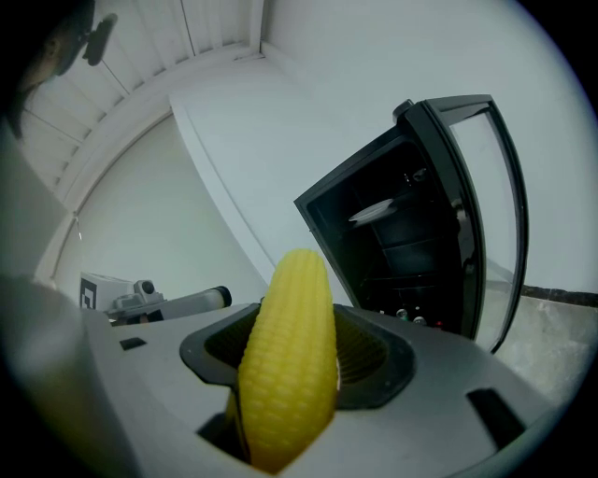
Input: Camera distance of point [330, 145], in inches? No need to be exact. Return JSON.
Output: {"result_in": 34}
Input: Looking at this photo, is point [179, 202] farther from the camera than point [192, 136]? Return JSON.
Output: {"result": true}
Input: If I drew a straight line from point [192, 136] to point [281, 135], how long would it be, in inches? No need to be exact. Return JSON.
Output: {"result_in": 24}
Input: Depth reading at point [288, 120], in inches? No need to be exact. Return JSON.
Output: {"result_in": 33}
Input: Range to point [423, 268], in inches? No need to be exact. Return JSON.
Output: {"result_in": 20}
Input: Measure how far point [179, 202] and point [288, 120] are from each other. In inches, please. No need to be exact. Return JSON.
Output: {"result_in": 40}
